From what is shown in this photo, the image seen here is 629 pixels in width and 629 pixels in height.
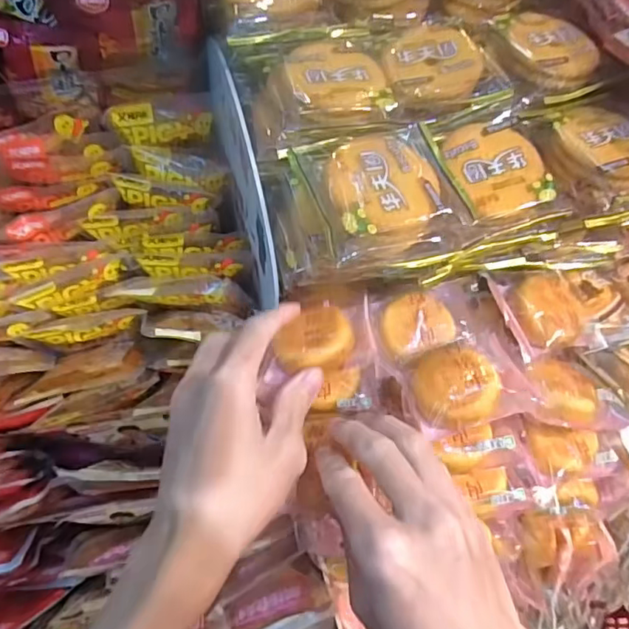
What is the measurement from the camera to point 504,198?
1.102 ft

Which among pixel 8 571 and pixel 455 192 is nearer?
pixel 455 192

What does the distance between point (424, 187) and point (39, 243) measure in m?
0.309

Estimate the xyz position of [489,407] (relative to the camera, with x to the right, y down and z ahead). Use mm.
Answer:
(105, 56, 337)

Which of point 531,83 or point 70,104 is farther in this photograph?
point 70,104

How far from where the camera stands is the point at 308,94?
13.23 inches

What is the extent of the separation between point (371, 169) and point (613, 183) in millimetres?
149

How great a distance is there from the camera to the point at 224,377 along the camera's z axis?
0.303 meters

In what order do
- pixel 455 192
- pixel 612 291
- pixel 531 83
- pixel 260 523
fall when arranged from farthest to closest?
pixel 612 291
pixel 531 83
pixel 455 192
pixel 260 523

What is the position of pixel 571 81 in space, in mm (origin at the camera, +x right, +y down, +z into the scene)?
(169, -153, 367)

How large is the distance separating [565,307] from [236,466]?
0.246m

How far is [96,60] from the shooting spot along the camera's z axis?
43.1 cm

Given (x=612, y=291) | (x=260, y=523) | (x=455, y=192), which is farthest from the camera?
(x=612, y=291)

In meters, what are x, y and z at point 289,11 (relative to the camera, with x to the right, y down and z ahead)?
(-0.017, -0.202, 0.372)

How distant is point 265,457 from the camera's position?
11.82 inches

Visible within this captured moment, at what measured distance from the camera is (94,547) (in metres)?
0.369

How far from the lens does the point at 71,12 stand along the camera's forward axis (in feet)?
1.291

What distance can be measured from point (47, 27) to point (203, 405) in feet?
1.008

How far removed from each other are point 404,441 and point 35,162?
364mm

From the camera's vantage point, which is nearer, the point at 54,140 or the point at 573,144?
the point at 573,144

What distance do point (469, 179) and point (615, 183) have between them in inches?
3.48

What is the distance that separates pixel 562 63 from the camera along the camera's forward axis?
365 millimetres

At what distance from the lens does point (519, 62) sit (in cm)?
37.1
